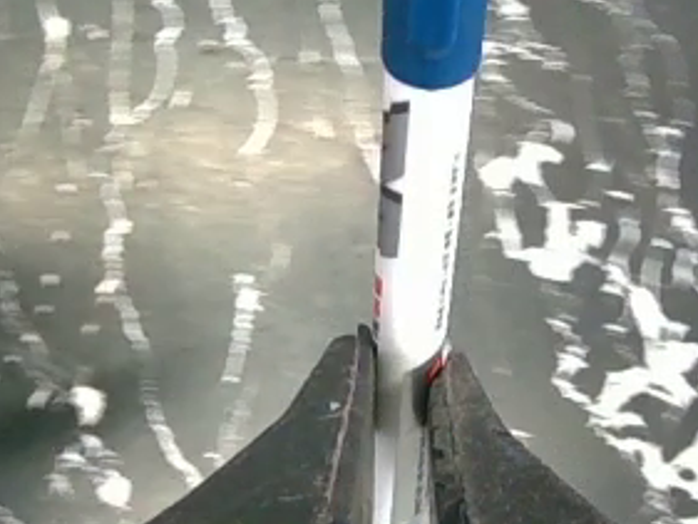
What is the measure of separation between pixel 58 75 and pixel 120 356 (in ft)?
0.224

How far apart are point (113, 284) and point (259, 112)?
0.056m

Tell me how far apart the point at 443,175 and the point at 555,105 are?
17.4 centimetres

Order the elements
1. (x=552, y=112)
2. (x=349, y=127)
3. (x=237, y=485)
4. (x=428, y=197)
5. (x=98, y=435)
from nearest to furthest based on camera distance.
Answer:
(x=237, y=485), (x=428, y=197), (x=98, y=435), (x=349, y=127), (x=552, y=112)

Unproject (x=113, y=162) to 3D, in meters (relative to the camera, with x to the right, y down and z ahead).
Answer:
(-0.056, -0.024, 0.238)

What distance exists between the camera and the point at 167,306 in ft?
0.795

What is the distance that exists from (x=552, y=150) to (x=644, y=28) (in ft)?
0.166

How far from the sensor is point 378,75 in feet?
0.854

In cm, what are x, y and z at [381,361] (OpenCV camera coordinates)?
(0.5, 1.4, 13.5)

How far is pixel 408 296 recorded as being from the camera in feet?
0.419

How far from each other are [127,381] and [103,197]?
0.146 ft

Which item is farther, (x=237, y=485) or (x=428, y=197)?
(x=428, y=197)

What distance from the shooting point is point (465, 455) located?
9.8 centimetres

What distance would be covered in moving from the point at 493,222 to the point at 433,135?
0.164 m

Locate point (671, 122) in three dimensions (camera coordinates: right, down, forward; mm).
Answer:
(99, -43, 292)

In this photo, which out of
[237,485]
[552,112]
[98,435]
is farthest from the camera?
[552,112]

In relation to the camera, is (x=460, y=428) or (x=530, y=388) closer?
(x=460, y=428)

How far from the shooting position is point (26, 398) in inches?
9.12

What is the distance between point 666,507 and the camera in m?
0.291

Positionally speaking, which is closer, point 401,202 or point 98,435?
point 401,202

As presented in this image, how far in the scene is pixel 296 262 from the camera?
253 millimetres

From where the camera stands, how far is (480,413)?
0.112 metres

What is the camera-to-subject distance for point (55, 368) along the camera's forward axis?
9.21 inches
